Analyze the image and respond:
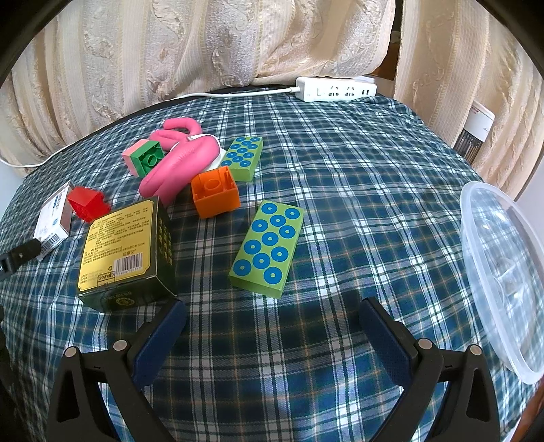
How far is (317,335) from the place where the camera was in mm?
105

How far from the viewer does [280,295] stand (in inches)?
4.44

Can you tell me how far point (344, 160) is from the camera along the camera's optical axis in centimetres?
19.6

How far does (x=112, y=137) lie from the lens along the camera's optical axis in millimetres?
282

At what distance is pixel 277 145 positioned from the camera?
21.4 cm

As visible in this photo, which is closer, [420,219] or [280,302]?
[280,302]

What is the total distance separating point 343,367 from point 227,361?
0.06 metres

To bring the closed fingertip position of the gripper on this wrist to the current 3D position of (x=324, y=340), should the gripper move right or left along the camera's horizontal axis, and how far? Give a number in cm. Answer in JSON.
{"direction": "right", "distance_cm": 2.7}

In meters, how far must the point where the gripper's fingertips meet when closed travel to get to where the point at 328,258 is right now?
0.04

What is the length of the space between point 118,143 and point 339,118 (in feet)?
1.21

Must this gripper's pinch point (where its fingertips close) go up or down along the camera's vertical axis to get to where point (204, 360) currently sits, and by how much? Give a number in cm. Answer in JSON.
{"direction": "down", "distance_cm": 2.9}

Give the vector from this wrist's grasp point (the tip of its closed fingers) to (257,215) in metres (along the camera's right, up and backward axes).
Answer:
(-0.011, 0.052, -0.007)

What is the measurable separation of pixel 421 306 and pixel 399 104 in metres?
0.43

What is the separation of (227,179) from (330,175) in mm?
93

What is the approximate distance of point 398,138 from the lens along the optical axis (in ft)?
0.80

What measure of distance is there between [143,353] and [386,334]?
10.0 centimetres

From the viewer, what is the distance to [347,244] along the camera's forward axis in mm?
139

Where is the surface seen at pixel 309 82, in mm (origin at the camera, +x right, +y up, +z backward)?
(62, 269, -282)

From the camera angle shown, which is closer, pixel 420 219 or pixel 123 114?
pixel 420 219

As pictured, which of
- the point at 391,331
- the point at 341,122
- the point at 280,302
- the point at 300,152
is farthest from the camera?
the point at 341,122

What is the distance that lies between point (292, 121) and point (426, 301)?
26.0cm

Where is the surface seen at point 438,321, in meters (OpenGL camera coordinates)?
(0.112, -0.056, -0.102)

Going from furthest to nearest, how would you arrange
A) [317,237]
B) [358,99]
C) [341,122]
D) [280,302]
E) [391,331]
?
1. [358,99]
2. [341,122]
3. [317,237]
4. [280,302]
5. [391,331]

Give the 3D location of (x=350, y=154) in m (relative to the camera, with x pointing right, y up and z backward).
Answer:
(0.083, 0.092, -0.203)

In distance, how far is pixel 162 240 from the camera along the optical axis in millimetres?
117

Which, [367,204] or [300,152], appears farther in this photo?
[300,152]

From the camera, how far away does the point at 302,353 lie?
0.10 m
